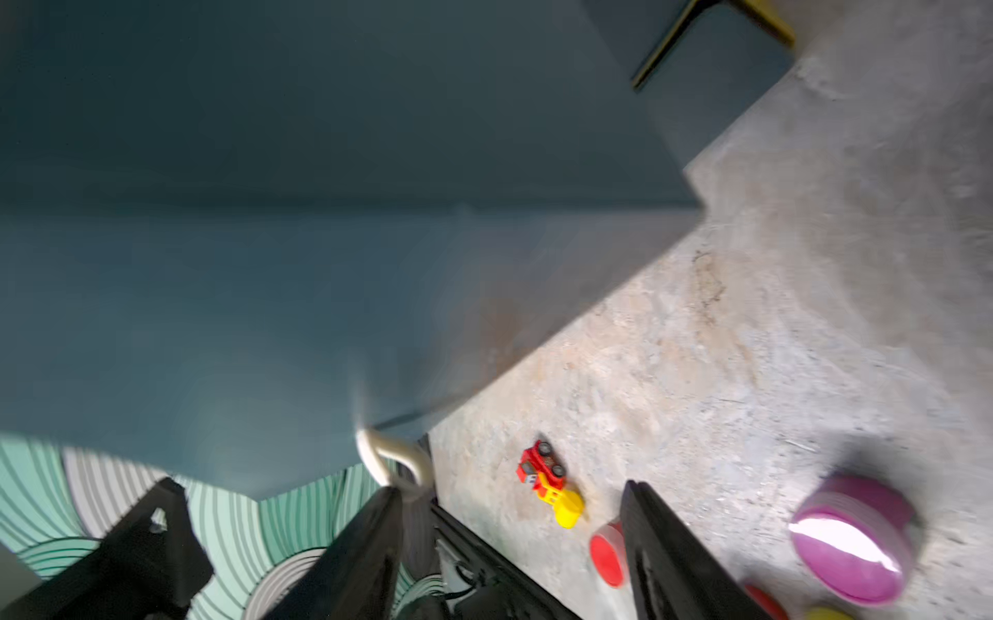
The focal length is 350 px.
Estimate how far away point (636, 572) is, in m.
0.093
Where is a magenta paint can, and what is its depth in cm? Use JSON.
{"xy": [853, 526], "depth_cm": 13.1}
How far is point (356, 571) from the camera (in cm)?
7.1
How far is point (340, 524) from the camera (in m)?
0.641
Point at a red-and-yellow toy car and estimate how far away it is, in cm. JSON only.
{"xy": [539, 470], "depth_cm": 31.1}
